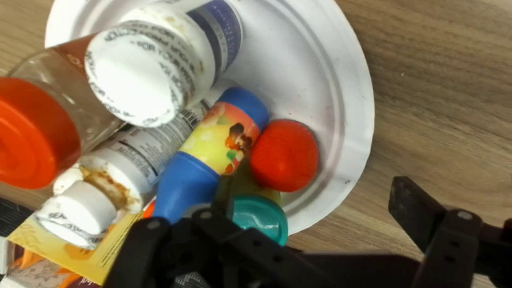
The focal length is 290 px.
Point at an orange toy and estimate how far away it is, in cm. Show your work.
Position in the image: (284, 156)
Edge pixels: (282, 192), (287, 119)
Size in pixels = sqrt((287 - 282)^2 + (192 - 119)^2) = 73 px
True size: about 4.5 cm
Depth = focal length * true size / size in pixels = 290 * 4.5 / 73 = 17.9 cm
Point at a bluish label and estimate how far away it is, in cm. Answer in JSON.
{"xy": [223, 32], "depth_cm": 14.2}
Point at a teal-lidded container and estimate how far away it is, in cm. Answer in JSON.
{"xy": [260, 217], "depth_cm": 17.3}
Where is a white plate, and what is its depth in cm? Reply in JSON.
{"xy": [356, 104], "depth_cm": 16.2}
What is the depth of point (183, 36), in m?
0.12
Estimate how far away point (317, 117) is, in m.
0.19
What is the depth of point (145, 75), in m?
0.11
